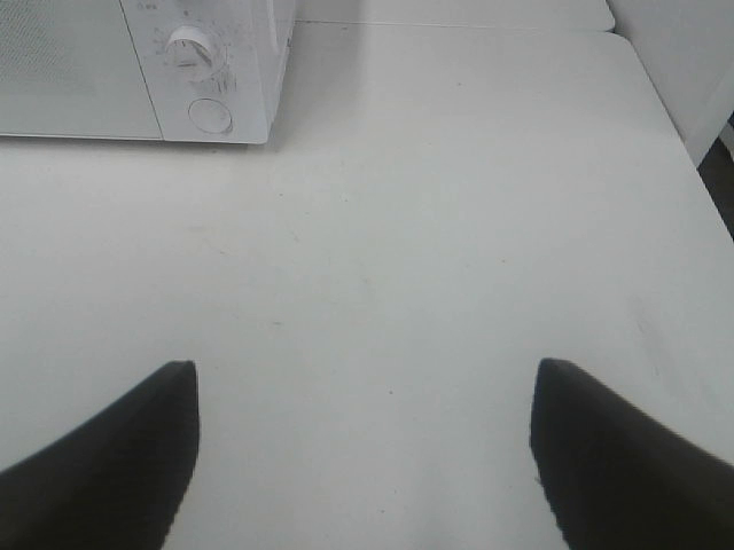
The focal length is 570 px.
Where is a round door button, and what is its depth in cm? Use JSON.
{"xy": [210, 115], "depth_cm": 49.1}
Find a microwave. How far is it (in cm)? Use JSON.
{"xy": [116, 69], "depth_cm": 46.0}
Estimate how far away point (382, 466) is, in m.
0.356
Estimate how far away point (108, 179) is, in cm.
50.9
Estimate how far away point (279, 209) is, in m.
0.492
